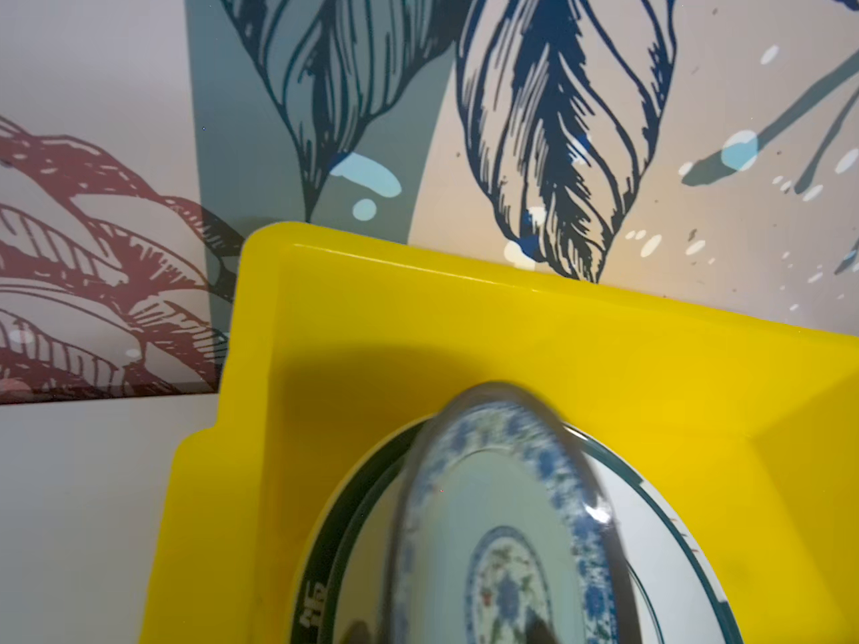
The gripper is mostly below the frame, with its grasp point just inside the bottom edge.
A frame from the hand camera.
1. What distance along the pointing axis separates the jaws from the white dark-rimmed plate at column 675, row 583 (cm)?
Around 9cm
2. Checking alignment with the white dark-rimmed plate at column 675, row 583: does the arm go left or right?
Right
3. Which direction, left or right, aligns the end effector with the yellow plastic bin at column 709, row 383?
Right
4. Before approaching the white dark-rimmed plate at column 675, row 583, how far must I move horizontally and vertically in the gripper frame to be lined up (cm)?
11cm right, 9cm down
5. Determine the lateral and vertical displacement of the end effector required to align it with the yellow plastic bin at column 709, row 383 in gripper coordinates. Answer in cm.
16cm right, 3cm down
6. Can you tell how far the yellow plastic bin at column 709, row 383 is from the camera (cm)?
Around 27cm
